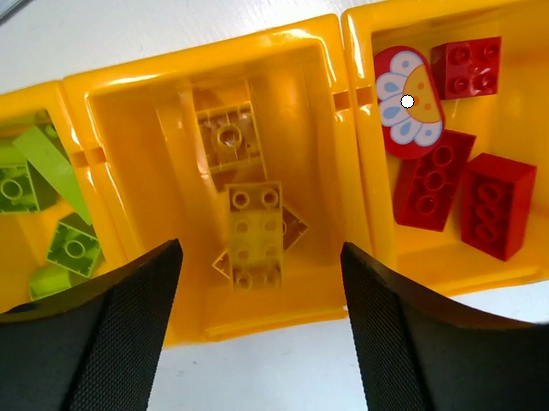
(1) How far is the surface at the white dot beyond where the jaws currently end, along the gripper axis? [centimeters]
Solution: 8.2 centimetres.
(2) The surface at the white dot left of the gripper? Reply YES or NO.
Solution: NO.
